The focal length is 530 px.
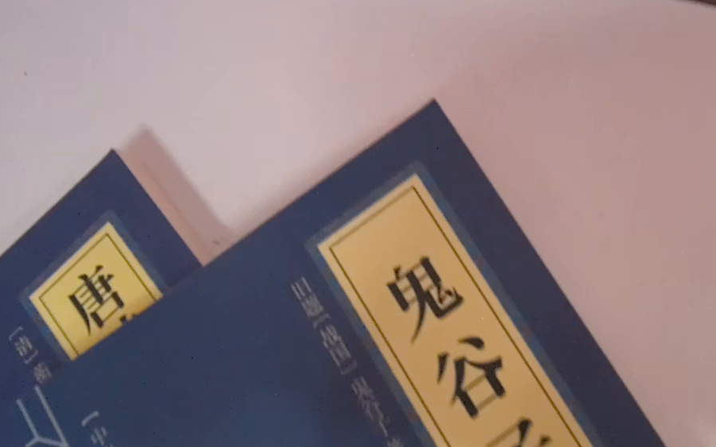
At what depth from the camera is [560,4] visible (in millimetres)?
153

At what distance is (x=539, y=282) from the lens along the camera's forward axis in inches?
4.83

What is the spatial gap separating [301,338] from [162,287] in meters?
0.047

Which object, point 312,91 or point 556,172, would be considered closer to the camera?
point 556,172

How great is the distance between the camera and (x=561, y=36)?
15.1 centimetres

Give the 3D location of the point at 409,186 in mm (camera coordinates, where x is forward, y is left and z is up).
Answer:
(139, -14, 9)

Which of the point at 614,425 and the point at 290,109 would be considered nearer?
the point at 614,425

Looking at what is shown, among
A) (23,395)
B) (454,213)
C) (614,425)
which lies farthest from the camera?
(23,395)

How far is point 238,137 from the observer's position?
0.569 ft

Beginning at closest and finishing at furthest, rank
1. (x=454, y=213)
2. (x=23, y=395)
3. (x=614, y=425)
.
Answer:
(x=614, y=425) < (x=454, y=213) < (x=23, y=395)

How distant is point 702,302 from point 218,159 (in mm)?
143

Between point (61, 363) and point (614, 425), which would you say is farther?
point (61, 363)

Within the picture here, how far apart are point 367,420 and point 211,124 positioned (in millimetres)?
97

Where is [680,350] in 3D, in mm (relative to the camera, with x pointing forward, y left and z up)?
(123, -84, -30)

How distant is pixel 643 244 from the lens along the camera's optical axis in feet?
0.433

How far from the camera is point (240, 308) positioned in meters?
0.145

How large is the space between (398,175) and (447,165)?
0.042 ft

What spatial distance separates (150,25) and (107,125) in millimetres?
32

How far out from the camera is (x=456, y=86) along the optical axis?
15.7 cm

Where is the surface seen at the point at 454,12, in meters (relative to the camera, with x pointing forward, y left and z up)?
(0.162, -0.030, 0.057)

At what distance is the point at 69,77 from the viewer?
194 millimetres

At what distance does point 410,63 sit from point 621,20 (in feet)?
0.201

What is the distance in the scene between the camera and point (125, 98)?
0.613ft
